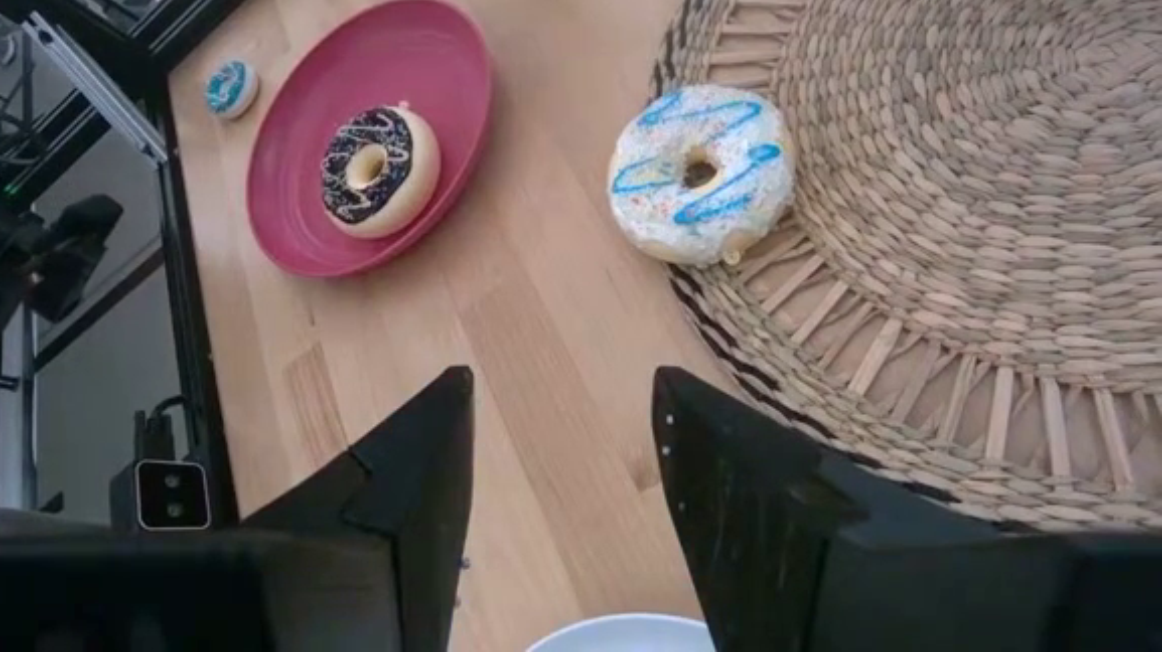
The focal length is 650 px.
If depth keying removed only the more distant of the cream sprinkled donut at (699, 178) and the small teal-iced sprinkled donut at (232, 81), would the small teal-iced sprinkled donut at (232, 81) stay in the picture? no
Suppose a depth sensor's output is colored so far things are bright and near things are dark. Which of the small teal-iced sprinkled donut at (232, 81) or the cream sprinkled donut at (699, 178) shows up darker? the cream sprinkled donut
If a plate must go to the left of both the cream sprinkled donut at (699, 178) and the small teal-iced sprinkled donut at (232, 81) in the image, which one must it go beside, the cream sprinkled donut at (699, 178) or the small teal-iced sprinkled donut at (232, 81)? the small teal-iced sprinkled donut
